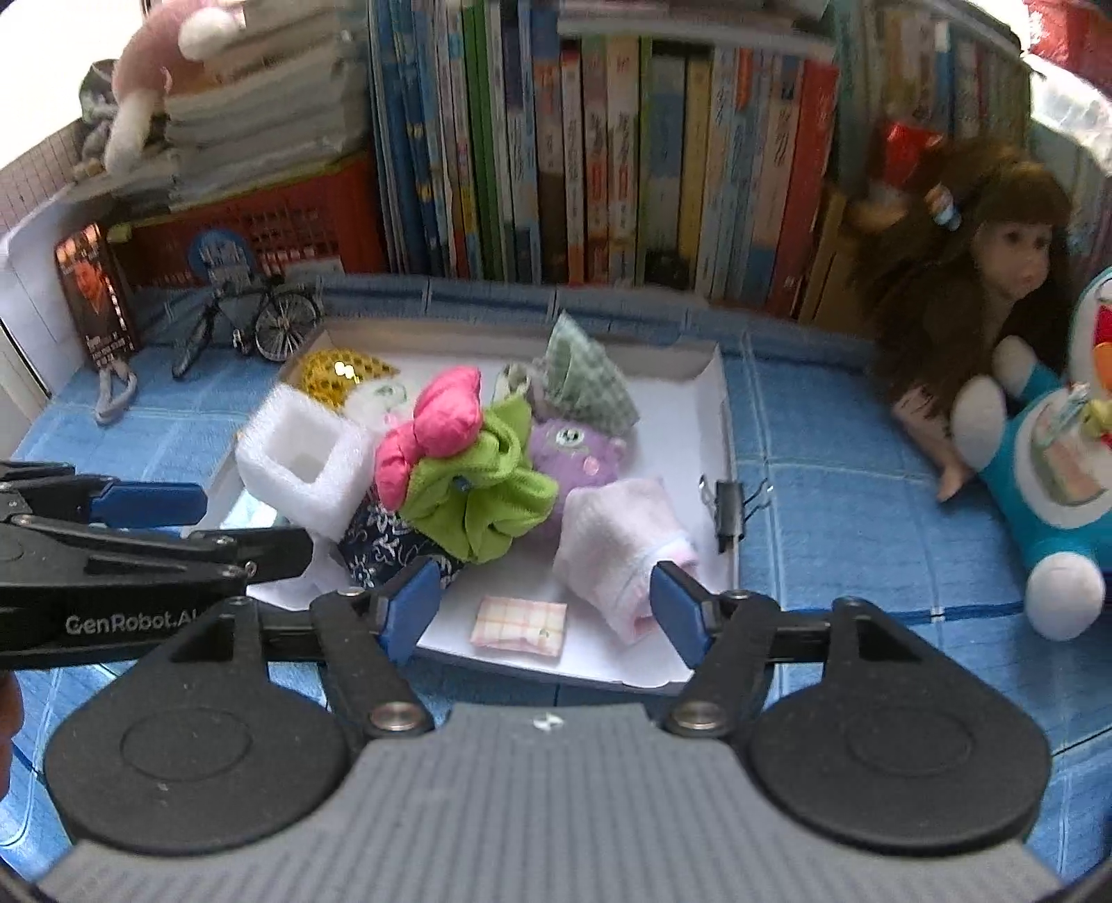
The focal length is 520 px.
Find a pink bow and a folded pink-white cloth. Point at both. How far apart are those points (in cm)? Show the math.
Pink bow: at (435, 431), depth ≈ 20.0 cm
Folded pink-white cloth: at (618, 542), depth ≈ 21.2 cm
Difference in the image plane ≈ 8.6 cm
Depth difference = 21.2 - 20.0 = 1.2 cm
Distance = sqrt(difference in the image plane^2 + depth difference^2) = sqrt(8.6^2 + 1.2^2) = 8.7 cm
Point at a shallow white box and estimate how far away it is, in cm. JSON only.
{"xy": [702, 416], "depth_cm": 32.4}
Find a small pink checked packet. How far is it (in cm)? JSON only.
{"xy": [518, 622], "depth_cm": 23.7}
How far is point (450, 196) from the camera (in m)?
0.377
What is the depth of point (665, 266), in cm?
44.2
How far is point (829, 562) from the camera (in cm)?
25.9
